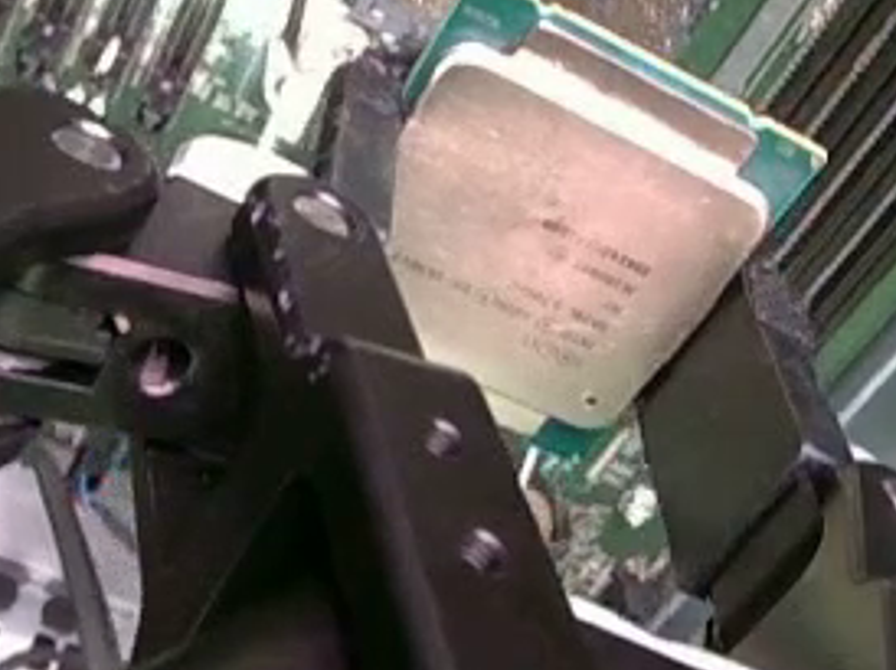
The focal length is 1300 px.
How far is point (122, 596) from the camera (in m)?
0.30
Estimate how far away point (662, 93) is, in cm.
14.4
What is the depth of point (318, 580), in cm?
8.4
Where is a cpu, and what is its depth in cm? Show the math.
Location: (573, 256)
Edge pixels: (404, 129), (712, 307)
Size in pixels = sqrt((712 - 404)^2 + (307 - 129)^2) = 356 px
Physical size: about 4.2 cm
Distance = focal length * physical size / size in pixels = 1300 * 4.2 / 356 = 15.3 cm
